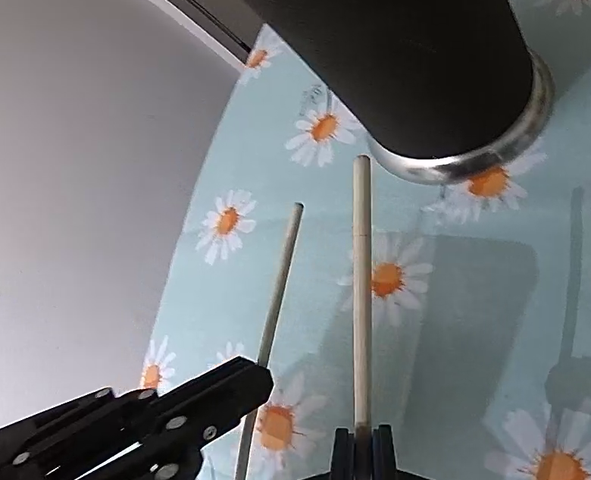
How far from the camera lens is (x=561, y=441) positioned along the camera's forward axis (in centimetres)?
15.7

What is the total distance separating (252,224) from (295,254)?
5.3cm

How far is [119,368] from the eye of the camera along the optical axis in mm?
1451

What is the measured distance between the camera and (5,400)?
113.5 cm

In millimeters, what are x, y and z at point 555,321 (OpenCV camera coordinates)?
(114, 33, 180)

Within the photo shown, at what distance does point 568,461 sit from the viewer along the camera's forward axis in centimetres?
15.1

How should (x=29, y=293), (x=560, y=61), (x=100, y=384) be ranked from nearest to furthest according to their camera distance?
(x=560, y=61) < (x=29, y=293) < (x=100, y=384)

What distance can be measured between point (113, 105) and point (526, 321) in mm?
1532

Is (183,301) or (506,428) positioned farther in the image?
(183,301)

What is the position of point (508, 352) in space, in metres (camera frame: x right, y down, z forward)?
(0.095, 0.048, 0.188)

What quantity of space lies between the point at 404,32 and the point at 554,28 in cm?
14.8

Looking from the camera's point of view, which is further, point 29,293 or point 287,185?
point 29,293

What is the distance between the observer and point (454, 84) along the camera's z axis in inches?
7.73

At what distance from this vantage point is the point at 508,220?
21.4 centimetres

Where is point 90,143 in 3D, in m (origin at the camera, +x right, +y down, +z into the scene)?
(-0.663, -0.331, 1.389)

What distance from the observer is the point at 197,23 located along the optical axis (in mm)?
1611

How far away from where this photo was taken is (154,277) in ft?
5.192

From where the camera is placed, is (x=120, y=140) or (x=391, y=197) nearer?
(x=391, y=197)

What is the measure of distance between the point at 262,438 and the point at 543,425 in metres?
0.159

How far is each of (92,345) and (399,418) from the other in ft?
4.563

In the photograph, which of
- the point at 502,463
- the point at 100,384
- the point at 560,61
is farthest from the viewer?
the point at 100,384

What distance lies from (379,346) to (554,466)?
0.106m

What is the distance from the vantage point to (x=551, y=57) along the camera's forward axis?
236 millimetres
